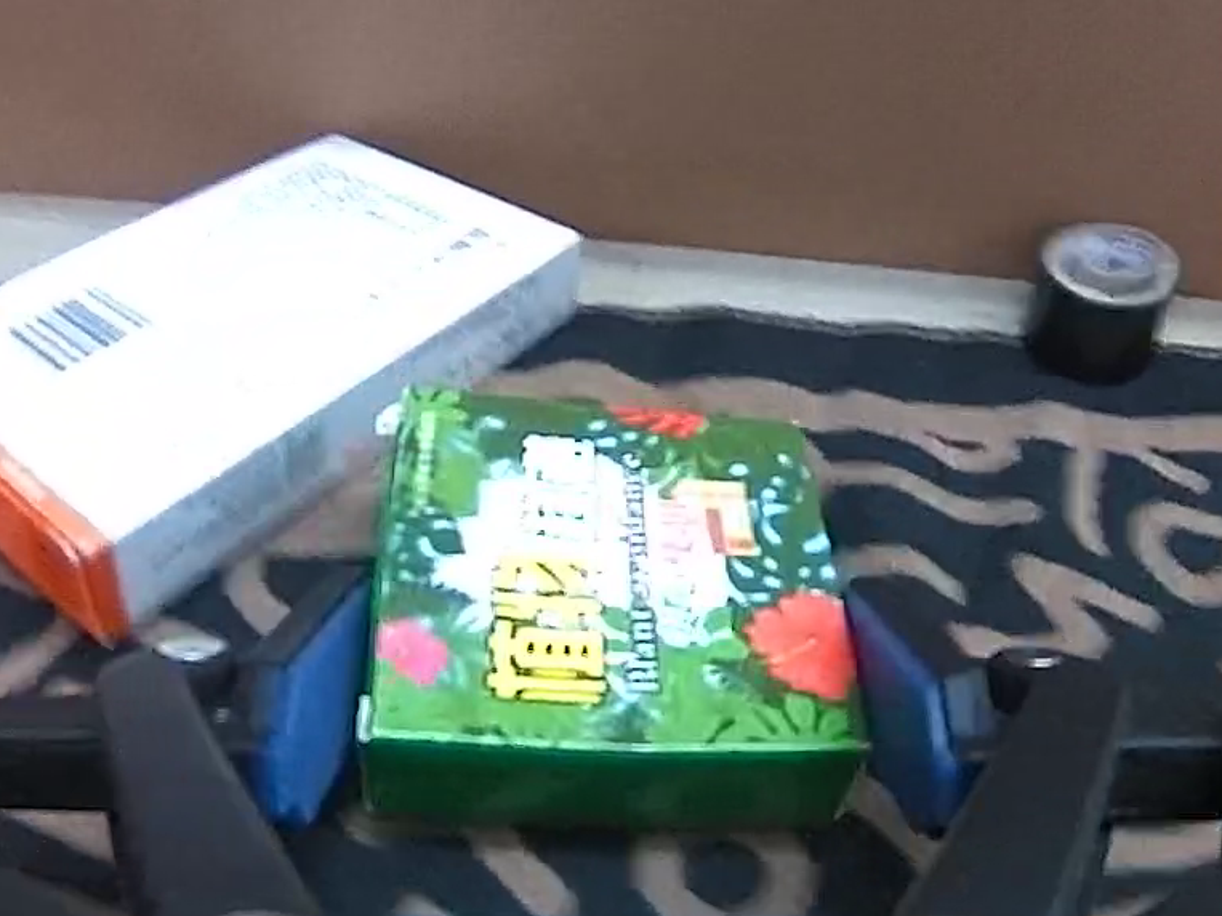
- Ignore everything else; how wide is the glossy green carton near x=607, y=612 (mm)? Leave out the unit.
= 56
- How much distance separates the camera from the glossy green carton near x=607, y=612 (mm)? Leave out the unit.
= 136
